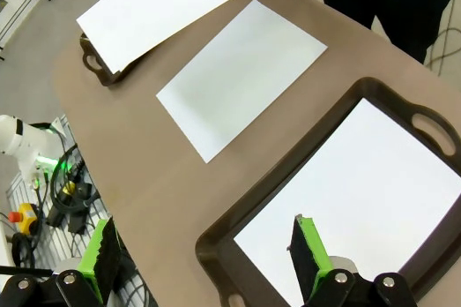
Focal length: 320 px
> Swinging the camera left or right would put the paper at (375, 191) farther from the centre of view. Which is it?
left
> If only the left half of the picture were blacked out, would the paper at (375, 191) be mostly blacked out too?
no
